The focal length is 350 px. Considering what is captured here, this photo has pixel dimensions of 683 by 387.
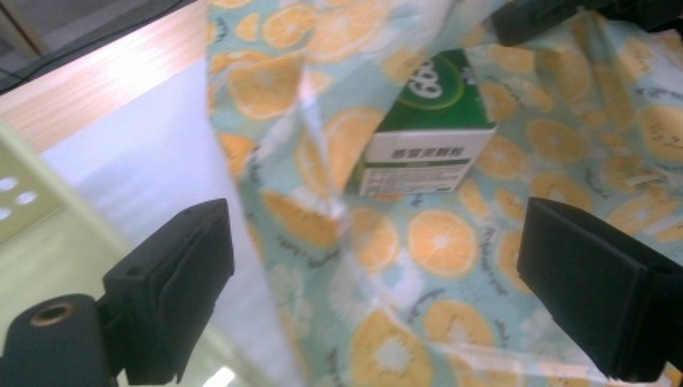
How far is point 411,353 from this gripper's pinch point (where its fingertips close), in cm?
10.9

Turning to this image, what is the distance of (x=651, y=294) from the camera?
2.41 inches

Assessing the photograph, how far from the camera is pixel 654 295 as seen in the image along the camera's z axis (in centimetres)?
6.1

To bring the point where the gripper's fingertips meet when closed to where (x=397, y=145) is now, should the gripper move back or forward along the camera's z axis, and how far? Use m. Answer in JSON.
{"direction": "forward", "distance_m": 0.097}

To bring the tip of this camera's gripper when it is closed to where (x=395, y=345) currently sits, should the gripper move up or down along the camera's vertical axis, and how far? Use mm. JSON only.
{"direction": "down", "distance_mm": 73}

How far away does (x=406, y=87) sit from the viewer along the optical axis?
0.706ft

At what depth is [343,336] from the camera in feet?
0.613

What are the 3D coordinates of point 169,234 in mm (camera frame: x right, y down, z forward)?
(-36, 9, 73)

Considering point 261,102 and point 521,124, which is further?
point 521,124

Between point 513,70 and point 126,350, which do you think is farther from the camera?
point 513,70

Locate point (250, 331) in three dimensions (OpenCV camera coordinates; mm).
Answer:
(-55, 83, 210)

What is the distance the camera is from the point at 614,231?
0.074 m

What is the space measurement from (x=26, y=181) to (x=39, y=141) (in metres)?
0.104

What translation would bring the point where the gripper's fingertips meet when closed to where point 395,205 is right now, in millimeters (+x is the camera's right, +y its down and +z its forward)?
(30, 1, 145)

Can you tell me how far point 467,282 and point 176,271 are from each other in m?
0.211

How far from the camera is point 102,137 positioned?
26.9 cm

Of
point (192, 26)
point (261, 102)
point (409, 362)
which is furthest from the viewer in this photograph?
point (192, 26)

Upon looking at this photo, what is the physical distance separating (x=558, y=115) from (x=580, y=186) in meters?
0.075

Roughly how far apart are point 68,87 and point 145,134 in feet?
0.384

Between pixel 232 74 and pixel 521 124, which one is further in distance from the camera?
pixel 521 124

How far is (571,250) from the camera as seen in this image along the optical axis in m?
0.076

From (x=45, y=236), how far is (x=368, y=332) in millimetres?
213

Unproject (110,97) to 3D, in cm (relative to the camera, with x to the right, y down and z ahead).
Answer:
(-21.0, -8.7, 31.5)

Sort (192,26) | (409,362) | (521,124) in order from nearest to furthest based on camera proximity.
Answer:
(409,362) → (521,124) → (192,26)

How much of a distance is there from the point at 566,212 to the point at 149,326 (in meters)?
0.091

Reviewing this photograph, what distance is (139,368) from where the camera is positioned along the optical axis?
0.063m

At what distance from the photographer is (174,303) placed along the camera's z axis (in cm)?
6.5
